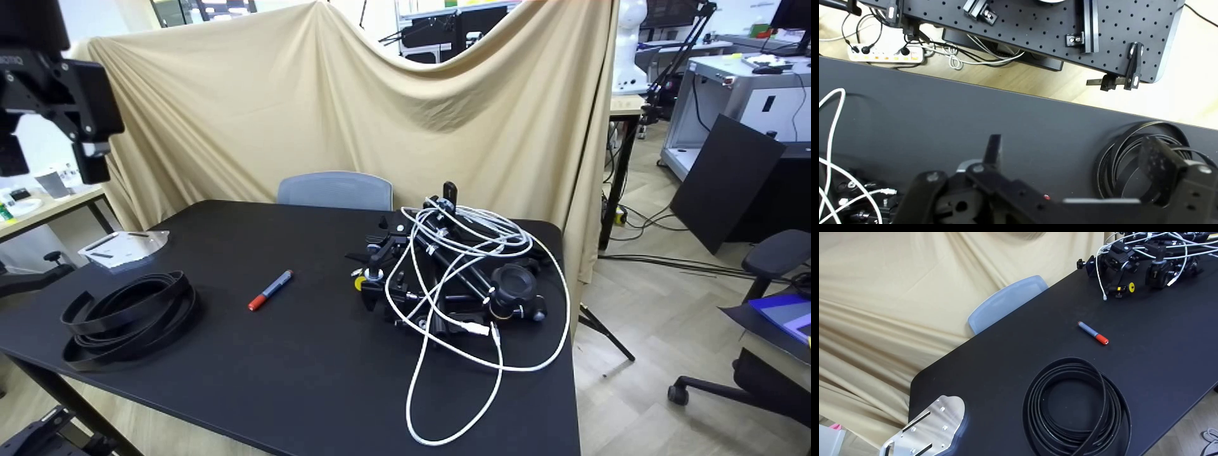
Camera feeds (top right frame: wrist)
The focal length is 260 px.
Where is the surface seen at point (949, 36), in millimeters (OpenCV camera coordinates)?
(-312, -342, 1177)

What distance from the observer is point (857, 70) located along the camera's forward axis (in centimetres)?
51.7

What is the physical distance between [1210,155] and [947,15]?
703mm

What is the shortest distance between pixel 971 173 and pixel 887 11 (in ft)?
1.559

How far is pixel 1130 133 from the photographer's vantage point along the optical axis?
22.40 inches

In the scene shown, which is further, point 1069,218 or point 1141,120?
point 1141,120

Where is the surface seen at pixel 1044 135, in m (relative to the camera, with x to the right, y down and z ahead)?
(0.058, 0.054, 0.579)

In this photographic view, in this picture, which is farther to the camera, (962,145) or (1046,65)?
(1046,65)

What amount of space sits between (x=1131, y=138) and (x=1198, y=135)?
7.37 inches

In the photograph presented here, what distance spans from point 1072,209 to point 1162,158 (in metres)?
0.072

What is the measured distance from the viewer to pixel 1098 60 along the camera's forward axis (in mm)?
559

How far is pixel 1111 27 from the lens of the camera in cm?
55.2

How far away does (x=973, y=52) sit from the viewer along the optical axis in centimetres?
129.1

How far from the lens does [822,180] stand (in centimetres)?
45.8

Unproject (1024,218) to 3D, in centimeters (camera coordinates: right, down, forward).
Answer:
(0.2, 3.4, 8.1)

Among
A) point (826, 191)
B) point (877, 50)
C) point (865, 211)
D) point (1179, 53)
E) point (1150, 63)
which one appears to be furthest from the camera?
point (1179, 53)

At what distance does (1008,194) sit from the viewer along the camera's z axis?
9.0cm

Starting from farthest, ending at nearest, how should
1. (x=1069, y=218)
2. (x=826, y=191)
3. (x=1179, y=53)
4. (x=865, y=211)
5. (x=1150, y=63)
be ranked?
(x=1179, y=53) → (x=1150, y=63) → (x=865, y=211) → (x=826, y=191) → (x=1069, y=218)

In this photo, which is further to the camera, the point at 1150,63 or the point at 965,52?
the point at 965,52

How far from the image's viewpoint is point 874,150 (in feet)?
1.776

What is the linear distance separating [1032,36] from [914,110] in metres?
0.289

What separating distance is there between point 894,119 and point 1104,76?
494mm

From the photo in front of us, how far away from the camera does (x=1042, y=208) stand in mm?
84
